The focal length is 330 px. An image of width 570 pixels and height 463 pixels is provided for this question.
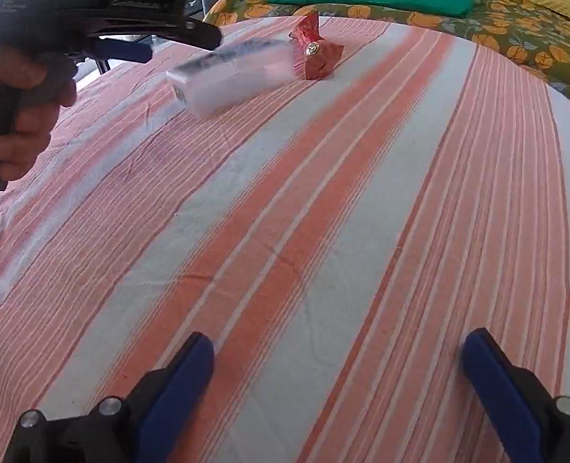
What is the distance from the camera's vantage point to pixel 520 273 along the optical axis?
0.114m

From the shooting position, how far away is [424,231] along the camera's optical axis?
0.136 metres

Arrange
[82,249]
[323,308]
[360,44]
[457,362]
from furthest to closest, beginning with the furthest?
[360,44]
[82,249]
[323,308]
[457,362]

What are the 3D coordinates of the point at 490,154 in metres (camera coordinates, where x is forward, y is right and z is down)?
(0.166, 0.123, -0.050)

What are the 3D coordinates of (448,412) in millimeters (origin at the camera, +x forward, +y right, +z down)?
(87, 53, 61)

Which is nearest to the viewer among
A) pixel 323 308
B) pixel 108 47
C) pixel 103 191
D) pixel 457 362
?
pixel 457 362

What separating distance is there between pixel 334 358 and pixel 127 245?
0.119 meters

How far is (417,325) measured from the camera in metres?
0.110

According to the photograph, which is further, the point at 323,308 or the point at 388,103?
the point at 388,103

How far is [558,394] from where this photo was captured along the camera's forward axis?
0.078 m

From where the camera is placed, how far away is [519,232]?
12.7 cm

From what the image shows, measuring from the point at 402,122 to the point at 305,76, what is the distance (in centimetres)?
10.4

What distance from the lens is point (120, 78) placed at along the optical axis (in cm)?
35.0

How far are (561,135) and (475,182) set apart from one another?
120mm

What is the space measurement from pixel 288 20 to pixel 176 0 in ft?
1.012

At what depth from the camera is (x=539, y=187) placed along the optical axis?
14.4cm

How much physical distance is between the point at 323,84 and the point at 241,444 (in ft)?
0.807

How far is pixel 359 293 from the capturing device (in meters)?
0.122

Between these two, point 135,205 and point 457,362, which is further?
point 135,205

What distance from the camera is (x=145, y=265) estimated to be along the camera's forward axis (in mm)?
148

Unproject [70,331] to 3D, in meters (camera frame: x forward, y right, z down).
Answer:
(0.130, -0.108, 0.046)

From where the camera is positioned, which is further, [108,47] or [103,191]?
[108,47]

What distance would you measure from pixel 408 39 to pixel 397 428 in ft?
1.230
